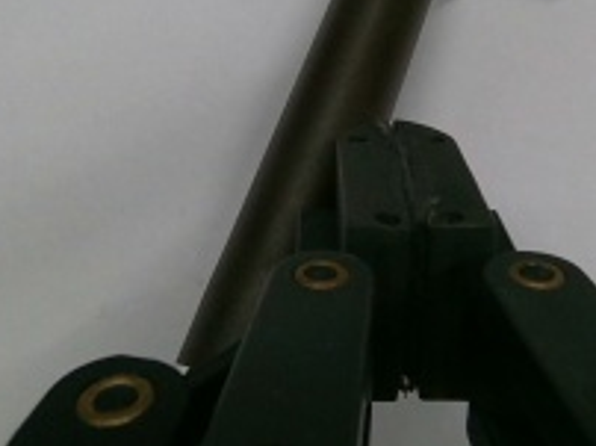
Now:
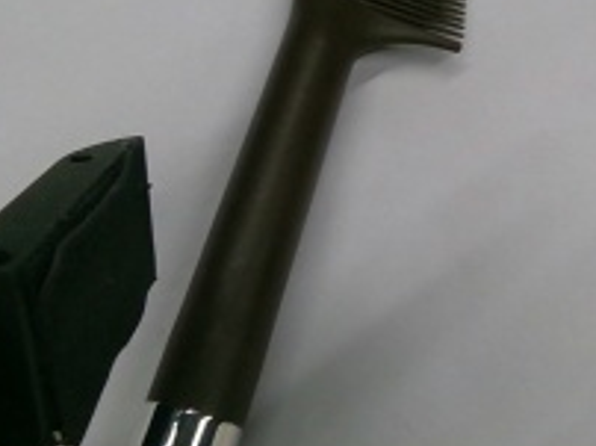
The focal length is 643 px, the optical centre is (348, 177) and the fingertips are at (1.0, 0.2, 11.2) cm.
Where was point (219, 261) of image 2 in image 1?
[272, 200]
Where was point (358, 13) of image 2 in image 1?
out of view
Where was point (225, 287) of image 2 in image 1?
[278, 232]
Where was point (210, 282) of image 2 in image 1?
[259, 224]
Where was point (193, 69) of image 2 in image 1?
out of view
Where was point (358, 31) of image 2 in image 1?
out of view
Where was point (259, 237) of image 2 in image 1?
[318, 173]
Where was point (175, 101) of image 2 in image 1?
[225, 13]
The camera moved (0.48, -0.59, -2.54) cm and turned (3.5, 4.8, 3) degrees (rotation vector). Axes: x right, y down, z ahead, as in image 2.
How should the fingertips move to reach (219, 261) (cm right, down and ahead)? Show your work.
Same point in image 1: (272, 200)
Lens distortion: small
Without the rotation = (272, 200) rotated by (-3.5, -4.8, -3) degrees = (219, 246)
Disparity in y = 246 - 261 = -15 px
Pixels from centre = 246 - 177 = 69 px
Depth = (focal length * move down - pixels from centre * move ahead) / disparity = (643 * (-0.59) - 69 * (-2.54)) / (-15) = (-379.37 - (-175.26)) / (-15) = -204.11 / (-15) = 13.6 cm
Right of the camera = (x - centre x) * depth / focal length = (219 - 348) * 13.6 / 643 = -2.7 cm
Down from the camera = (y - centre y) * depth / focal length = (261 - 177) * 13.6 / 643 = 1.8 cm
Offset = (right, down, depth) - fingertips = (-2.7, 1.8, 13.6) - (1.0, 0.2, 11.2) = (-3.7, 1.6, 2.4) cm
Between the fingers? no
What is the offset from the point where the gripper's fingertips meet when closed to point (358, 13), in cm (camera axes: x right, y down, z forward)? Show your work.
Same point in image 1: out of view, so can't triangulate
Estimated depth ≈ 16.5 cm
Right of the camera = (x - centre x) * depth / focal length = (358 - 348) * 16.5 / 643 = 0.3 cm
Down from the camera = (y - centre y) * depth / focal length = (13 - 177) * 16.5 / 643 = -4.2 cm
Offset = (right, down, depth) - fingertips = (0.3, -4.2, 16.5) - (1.0, 0.2, 11.2) = (-0.7, -4.4, 5.3) cm
Between the fingers? no
